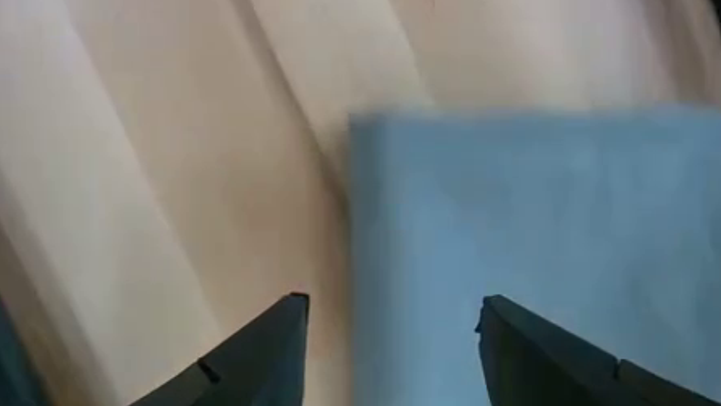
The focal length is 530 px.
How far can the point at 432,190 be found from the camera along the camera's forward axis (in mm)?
148

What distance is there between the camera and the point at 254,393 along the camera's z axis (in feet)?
0.211

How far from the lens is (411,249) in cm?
14.8

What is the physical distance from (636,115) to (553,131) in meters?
0.025

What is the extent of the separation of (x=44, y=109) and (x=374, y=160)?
3.83 inches

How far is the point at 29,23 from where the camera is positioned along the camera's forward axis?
0.153 m

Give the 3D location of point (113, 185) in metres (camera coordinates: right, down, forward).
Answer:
(-0.073, -0.005, 0.155)

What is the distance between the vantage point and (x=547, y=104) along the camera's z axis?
167 mm

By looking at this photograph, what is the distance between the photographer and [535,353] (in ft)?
0.263

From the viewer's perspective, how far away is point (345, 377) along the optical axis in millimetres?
162

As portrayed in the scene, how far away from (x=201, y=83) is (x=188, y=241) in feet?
0.155

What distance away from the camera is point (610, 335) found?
0.157 m

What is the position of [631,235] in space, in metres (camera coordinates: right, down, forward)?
(0.080, 0.010, 0.155)

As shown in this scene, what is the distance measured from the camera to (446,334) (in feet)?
0.498

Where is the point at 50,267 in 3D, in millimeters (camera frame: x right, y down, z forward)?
(-92, 19, 153)

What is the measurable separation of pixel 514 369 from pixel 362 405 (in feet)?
0.261

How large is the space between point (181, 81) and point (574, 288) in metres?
0.131

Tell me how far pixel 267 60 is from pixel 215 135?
2.7 centimetres
